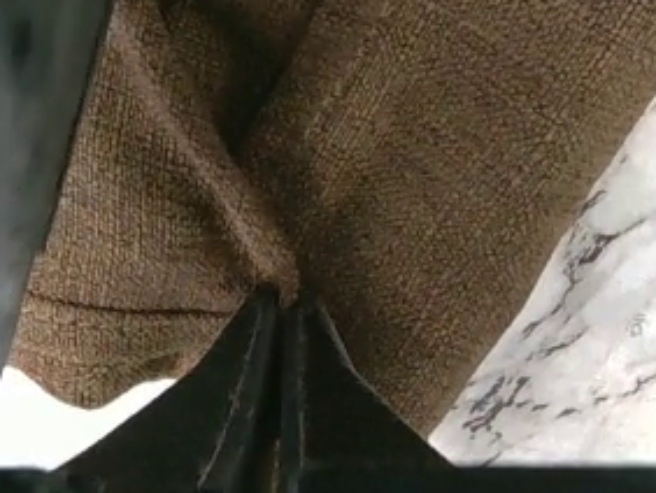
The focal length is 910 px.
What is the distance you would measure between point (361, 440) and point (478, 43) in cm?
6.4

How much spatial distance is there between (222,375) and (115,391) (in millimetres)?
47

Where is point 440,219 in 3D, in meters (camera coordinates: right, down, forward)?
(0.017, -0.004, 0.137)

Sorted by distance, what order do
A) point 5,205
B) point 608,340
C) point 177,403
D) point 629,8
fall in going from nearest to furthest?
point 5,205 → point 177,403 → point 629,8 → point 608,340

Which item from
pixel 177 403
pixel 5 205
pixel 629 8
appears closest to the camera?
pixel 5 205

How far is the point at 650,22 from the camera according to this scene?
0.12 meters

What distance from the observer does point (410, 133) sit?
134 millimetres

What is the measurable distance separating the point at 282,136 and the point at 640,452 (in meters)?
0.08

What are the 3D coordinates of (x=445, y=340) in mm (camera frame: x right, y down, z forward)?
(18, 15, 144)

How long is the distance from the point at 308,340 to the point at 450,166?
34 mm

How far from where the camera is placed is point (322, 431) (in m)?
0.09

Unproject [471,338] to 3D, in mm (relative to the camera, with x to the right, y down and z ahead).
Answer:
(22, 14, 144)

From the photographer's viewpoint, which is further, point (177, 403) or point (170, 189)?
point (170, 189)

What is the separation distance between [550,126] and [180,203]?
2.18 inches

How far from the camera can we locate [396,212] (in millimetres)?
138

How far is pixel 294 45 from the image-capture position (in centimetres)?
13.5

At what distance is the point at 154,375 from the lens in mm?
149

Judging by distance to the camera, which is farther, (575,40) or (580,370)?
(580,370)

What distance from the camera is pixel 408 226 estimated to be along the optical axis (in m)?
0.14

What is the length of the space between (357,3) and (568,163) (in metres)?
0.04

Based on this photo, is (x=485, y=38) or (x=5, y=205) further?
(x=485, y=38)

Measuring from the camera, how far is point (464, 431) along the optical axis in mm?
164

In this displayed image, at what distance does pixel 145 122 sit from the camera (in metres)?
0.13
